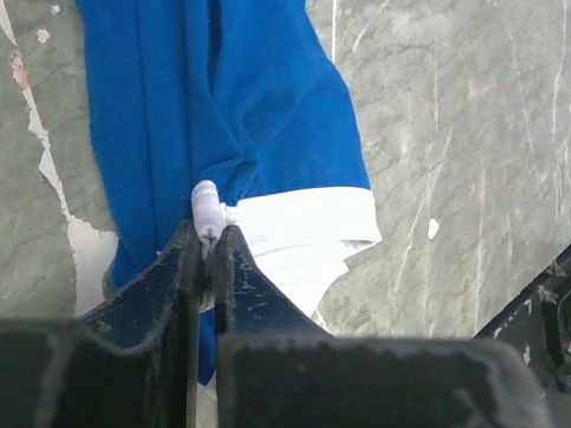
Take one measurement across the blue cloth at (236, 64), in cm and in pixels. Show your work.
Actual size ≈ 7.9 cm
Edge pixels: (87, 87), (323, 52)
Size in pixels = √((323 − 87)² + (87 − 52)²) = 239 px
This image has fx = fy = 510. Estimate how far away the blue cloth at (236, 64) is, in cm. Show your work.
Distance from the camera = focal length × actual size ÷ size in pixels = 510 × 7.9 ÷ 239 = 16.9 cm
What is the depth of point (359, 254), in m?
0.224
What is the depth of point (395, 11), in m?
0.239
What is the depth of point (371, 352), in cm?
3.3
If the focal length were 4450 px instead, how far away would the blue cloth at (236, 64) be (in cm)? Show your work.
Distance from the camera = focal length × actual size ÷ size in pixels = 4450 × 7.9 ÷ 239 = 147.1 cm
